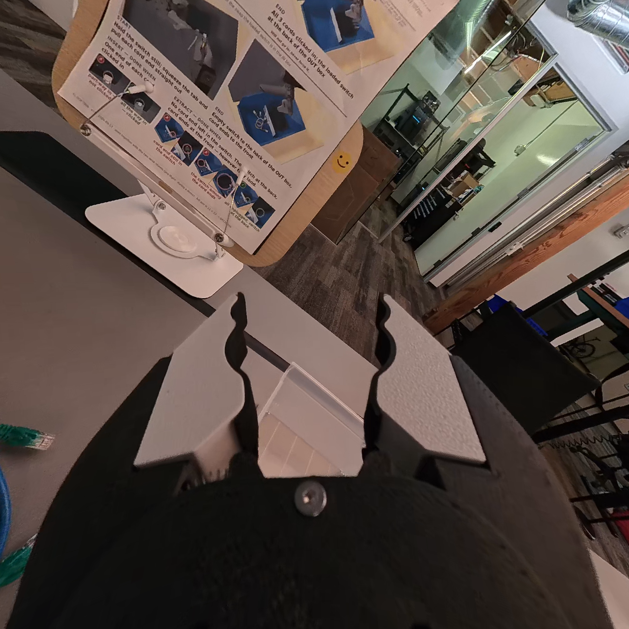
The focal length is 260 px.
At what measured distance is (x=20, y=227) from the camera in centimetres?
34.0

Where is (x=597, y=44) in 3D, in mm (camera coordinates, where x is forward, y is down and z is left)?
(2411, -2468, -2585)

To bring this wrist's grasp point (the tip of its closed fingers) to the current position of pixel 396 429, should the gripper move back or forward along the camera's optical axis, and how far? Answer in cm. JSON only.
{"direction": "back", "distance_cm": 8.7}

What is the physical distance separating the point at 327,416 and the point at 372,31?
1.530ft

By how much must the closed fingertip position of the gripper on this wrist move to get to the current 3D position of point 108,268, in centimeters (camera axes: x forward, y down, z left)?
(22.4, -5.4, 29.3)

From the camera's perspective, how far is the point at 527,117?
446.6 centimetres

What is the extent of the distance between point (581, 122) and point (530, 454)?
506.7 cm

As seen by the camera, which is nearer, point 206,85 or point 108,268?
point 206,85

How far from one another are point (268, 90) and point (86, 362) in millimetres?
374

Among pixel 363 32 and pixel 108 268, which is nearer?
pixel 363 32

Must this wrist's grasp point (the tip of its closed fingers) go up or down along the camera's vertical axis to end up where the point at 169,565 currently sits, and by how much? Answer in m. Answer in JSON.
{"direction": "down", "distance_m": 0.052}

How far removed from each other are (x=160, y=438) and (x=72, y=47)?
0.48 metres

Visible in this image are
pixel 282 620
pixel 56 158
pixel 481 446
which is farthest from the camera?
pixel 56 158

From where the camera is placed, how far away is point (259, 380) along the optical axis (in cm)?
42.0

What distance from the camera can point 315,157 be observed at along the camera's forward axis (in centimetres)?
32.6

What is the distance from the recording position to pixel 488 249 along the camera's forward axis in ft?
13.18

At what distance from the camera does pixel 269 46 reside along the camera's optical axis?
295 millimetres

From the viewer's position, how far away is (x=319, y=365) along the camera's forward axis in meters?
0.52

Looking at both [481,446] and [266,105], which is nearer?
[481,446]

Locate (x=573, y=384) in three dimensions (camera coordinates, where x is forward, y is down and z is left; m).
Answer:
(0.777, 0.207, -0.762)

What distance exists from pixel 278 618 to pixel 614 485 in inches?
196.23

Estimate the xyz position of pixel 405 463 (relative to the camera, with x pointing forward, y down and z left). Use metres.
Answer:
(0.067, 0.038, -0.023)

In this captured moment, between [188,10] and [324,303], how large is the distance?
5.760 ft

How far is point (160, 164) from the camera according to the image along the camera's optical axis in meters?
0.33

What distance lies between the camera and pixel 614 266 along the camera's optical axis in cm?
127.8

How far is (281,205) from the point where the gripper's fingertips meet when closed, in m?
0.24

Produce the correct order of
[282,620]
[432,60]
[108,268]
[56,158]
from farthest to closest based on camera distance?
1. [432,60]
2. [56,158]
3. [108,268]
4. [282,620]
